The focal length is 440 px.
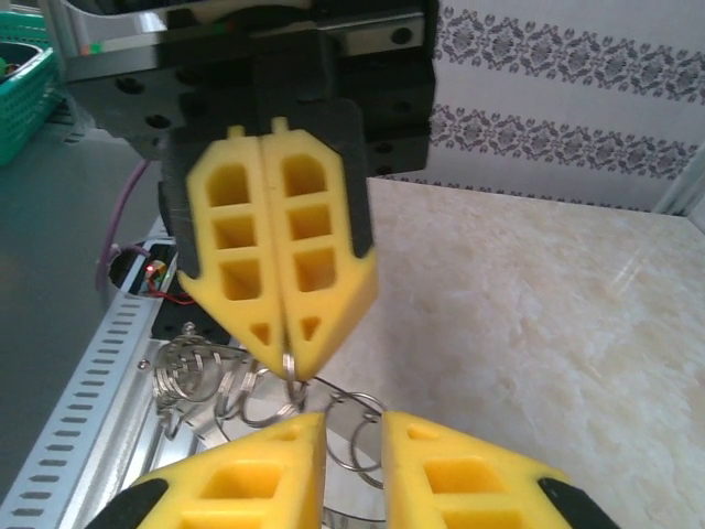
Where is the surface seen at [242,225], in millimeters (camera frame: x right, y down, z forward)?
(-28, -11, 112)

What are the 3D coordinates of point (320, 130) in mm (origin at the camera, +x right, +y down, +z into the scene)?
(-8, -34, 108)

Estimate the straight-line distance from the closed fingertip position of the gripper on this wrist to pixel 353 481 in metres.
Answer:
0.269

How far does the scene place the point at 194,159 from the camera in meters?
0.110

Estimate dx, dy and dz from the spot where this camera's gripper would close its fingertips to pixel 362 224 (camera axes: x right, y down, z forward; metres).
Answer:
(0.002, -0.046, 0.015)

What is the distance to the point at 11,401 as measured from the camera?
33.4 centimetres

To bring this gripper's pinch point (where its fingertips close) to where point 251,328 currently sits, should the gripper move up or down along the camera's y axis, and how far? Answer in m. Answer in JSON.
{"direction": "up", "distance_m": 0.020}

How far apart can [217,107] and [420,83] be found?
0.061m

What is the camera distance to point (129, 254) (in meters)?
0.473

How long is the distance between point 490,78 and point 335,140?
63.6 cm

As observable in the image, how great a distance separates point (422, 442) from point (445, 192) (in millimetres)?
638

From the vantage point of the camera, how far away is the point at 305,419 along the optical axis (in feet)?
0.277

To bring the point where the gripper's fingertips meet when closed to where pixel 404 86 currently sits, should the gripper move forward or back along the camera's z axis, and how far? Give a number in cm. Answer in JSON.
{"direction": "forward", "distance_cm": 3.8}

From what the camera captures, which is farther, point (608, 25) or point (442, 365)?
point (608, 25)

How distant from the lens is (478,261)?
55.9 cm

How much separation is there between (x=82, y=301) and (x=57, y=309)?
0.021m

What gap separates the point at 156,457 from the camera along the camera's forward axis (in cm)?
32.1

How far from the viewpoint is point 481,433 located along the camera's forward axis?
1.237ft

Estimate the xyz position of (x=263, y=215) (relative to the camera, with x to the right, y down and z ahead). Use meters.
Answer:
(-0.022, -0.013, 0.109)

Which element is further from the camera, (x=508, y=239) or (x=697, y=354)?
(x=508, y=239)

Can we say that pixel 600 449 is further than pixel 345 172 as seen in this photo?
Yes

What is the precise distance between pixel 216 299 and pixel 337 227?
0.117 feet

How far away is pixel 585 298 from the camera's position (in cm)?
53.8

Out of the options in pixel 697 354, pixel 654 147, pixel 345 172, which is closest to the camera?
pixel 345 172

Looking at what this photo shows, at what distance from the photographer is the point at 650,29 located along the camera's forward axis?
608 mm

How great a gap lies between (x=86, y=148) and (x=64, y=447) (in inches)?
18.03

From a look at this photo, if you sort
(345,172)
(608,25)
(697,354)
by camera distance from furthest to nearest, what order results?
(608,25) > (697,354) > (345,172)
